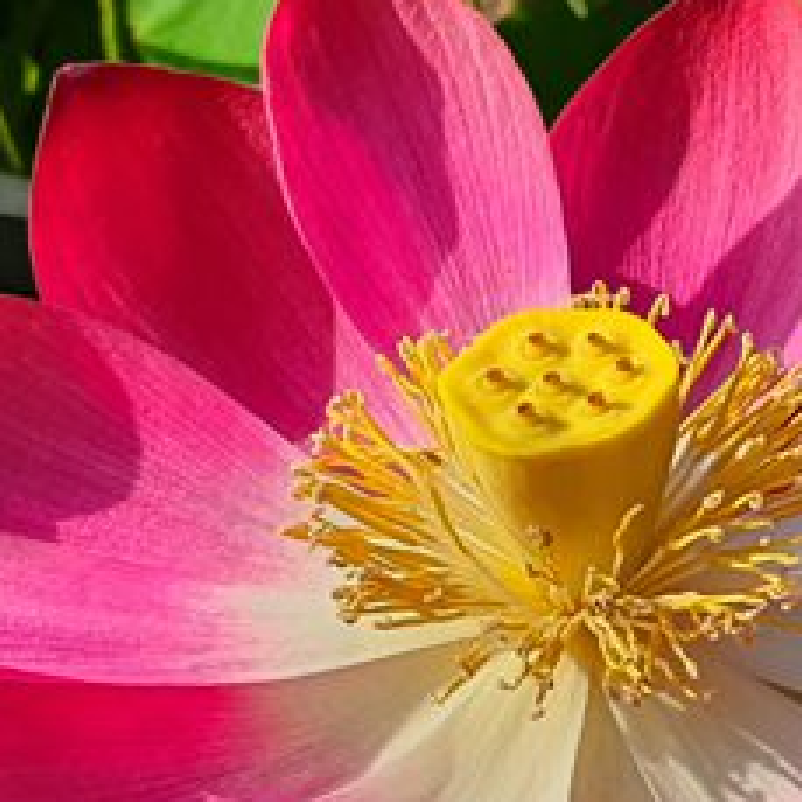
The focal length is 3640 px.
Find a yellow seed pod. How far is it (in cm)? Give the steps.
Pixel: (569, 425)
Edge pixels: (537, 313), (607, 569)
Size in pixels = √((607 − 537)² + (569 − 313)²) = 265 px
Actual size ≈ 2.9 cm
Distance from the camera = focal length × actual size ÷ size in pixels = 3640 × 2.9 ÷ 265 = 39.8 cm
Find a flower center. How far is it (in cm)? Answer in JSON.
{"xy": [583, 499], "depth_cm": 39.9}
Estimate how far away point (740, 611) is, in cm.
40.6
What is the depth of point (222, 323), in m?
0.423
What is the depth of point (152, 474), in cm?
41.3
